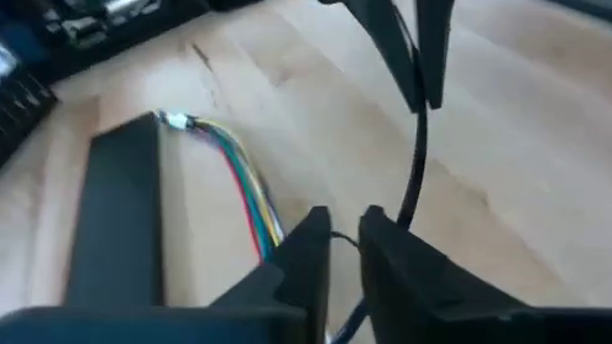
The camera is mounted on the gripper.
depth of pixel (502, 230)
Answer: 16.6 centimeters
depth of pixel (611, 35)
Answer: 22.4 centimeters
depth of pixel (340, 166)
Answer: 21.6 centimeters
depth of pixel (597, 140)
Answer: 18.2 centimeters
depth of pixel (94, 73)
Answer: 39.4 centimeters
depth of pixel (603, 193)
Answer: 16.4 centimeters
